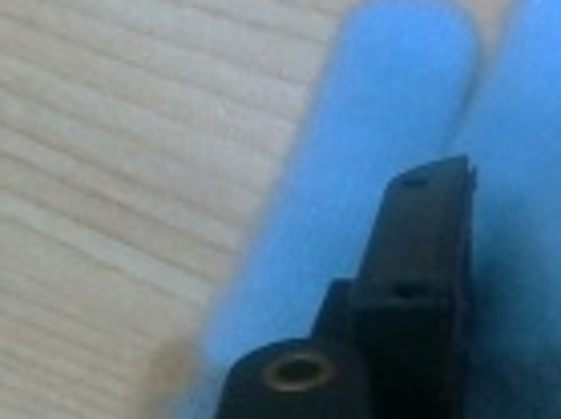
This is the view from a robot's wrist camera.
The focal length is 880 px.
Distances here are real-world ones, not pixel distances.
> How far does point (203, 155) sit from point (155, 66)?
0.7 inches
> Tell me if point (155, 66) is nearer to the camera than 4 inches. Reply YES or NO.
NO
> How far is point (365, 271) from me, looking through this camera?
3.1 inches
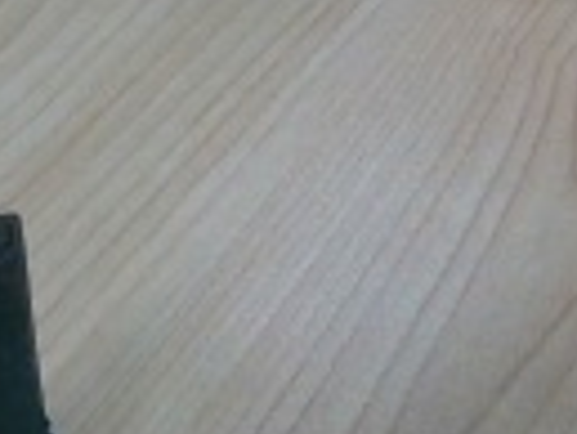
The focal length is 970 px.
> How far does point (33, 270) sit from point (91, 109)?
1.4 inches
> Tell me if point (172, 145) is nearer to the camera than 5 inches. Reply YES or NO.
NO
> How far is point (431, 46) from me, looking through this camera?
6.7 inches
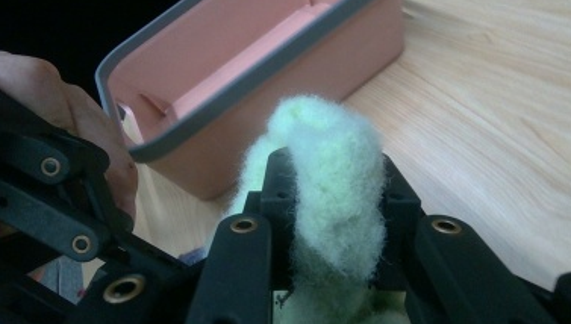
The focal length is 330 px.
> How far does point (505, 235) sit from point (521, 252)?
0.5 inches
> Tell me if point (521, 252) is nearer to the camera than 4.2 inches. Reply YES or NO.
NO
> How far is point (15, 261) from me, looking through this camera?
4.7 inches
